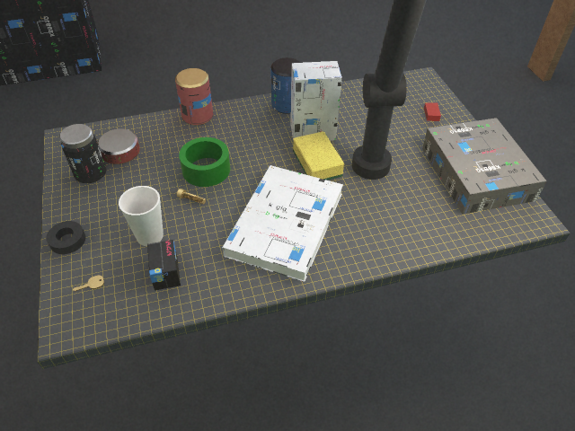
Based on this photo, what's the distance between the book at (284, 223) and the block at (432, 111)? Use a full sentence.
Measured point to point, the book at (284, 223) and the block at (432, 111) are 50.0 centimeters apart.
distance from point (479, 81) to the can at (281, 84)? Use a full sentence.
The direct distance between point (479, 81) and the can at (281, 84) works out to 158.6 centimeters.
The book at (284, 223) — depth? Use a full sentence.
In this image, the depth of the book at (284, 223) is roughly 98.4 centimeters.
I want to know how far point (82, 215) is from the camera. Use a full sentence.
From the viewpoint of this photo, point (82, 215) is 103.0 centimeters away.
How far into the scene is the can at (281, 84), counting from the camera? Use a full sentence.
The can at (281, 84) lies at roughly 118.6 centimeters from the camera.
